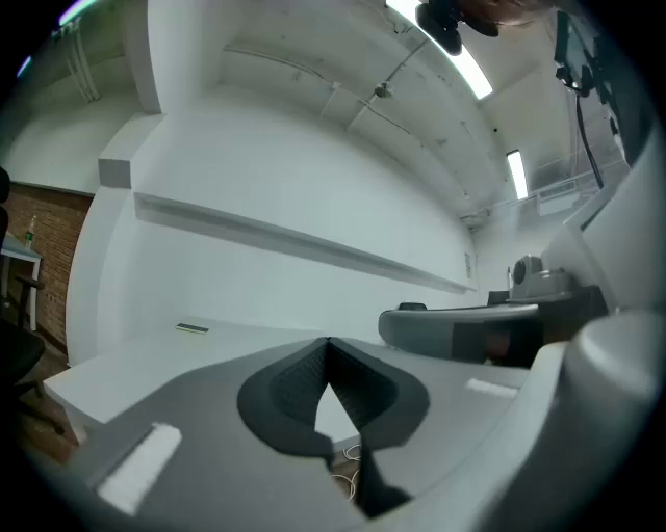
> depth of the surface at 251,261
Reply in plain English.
The estimated depth of the surface at 251,261 from the camera is 1.119 meters.
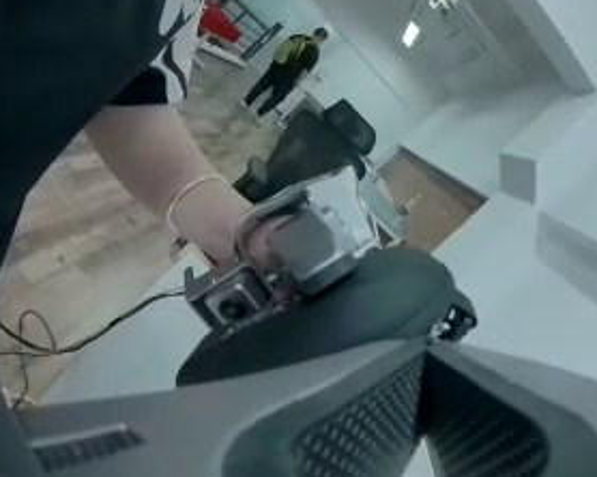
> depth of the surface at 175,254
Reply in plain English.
The estimated depth of the surface at 175,254 from the camera is 1.905 meters.
